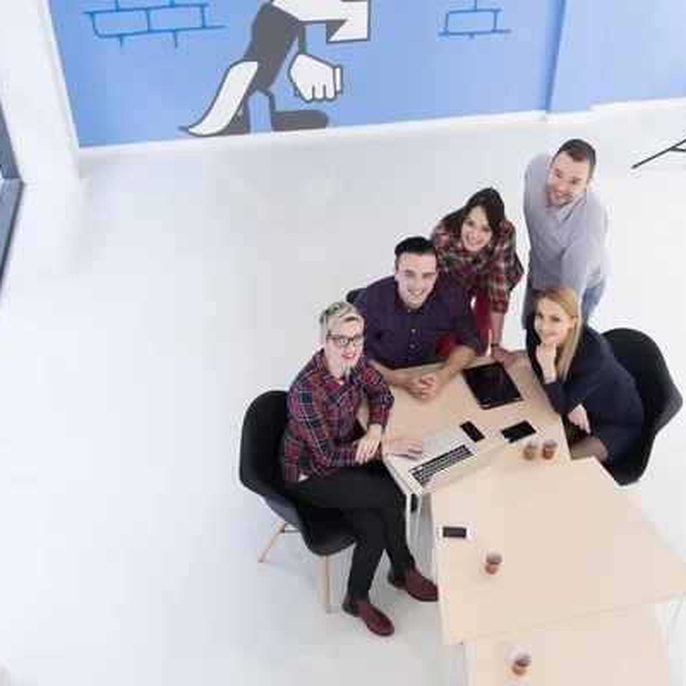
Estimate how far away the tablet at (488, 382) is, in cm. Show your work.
Opposite edges: (462, 370), (521, 399)
Actual size ≈ 29.4 cm
Size in the image = √((521 - 462)² + (399 - 370)²) = 66 px
Focal length ≈ 940 px
Depth = focal length · actual size / size in the image = 940 · 29.4 / 66 = 418.7 cm
